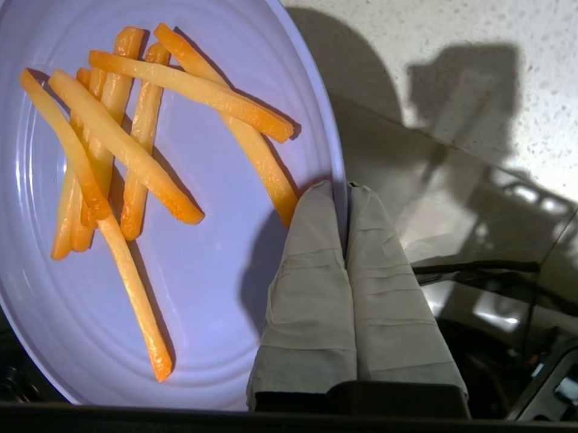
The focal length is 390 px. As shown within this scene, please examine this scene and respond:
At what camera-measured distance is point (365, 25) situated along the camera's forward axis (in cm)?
27.6

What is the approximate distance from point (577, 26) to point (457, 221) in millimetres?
133

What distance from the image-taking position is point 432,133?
0.262m

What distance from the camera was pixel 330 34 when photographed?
0.937 feet

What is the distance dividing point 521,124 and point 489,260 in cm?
8.9

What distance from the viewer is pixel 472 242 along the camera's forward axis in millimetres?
257

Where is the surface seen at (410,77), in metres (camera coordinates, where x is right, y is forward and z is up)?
(0.084, 0.265, 0.096)

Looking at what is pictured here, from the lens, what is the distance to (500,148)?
0.243 meters

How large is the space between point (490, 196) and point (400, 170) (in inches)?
2.43

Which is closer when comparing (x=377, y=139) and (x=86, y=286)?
(x=86, y=286)

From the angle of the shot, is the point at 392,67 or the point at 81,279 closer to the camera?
the point at 81,279

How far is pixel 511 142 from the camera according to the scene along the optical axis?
24.0cm

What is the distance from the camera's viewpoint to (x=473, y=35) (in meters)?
0.244

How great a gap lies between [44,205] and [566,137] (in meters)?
0.297

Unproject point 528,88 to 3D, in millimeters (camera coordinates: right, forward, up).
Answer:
(148, 233, 80)

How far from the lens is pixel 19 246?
0.199m

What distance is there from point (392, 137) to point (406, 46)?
0.062 meters

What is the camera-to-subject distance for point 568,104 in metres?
0.224

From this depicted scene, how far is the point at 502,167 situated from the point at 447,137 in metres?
0.040

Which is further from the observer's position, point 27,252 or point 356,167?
point 356,167

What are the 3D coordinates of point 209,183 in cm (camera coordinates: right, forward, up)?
(-3.3, 16.4, 1.4)
